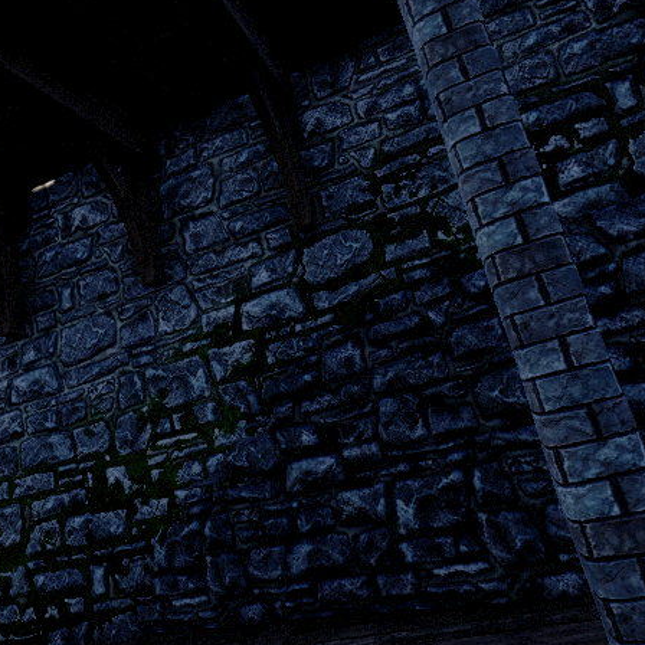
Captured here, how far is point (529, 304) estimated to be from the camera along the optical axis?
81.5 inches

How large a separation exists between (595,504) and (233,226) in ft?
15.7

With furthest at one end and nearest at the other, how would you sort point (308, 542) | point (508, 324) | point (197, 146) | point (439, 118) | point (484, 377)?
1. point (197, 146)
2. point (308, 542)
3. point (484, 377)
4. point (439, 118)
5. point (508, 324)

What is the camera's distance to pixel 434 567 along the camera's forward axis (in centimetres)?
409

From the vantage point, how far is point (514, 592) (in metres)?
3.74

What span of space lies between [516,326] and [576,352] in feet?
0.90

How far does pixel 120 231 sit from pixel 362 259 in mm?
3366

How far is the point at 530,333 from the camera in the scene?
2.06 metres

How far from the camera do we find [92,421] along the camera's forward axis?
19.8ft

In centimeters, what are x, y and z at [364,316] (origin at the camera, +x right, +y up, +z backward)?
(47, 8, -499)

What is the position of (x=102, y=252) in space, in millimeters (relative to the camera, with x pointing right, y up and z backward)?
(-2901, 949, -6288)

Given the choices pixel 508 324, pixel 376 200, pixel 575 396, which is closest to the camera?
pixel 575 396

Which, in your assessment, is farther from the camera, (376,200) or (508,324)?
(376,200)

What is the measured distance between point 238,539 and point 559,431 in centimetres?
412

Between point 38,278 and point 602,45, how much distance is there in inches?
294

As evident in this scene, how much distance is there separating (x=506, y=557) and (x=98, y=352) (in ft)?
17.0

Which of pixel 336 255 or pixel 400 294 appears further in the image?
pixel 336 255

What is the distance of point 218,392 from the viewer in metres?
5.49

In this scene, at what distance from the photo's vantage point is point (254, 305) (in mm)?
5454

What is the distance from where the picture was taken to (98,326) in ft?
20.2

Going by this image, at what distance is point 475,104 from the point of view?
2247 mm

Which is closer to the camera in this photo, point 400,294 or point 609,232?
point 609,232

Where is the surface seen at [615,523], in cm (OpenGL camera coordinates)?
(121, -82, -186)
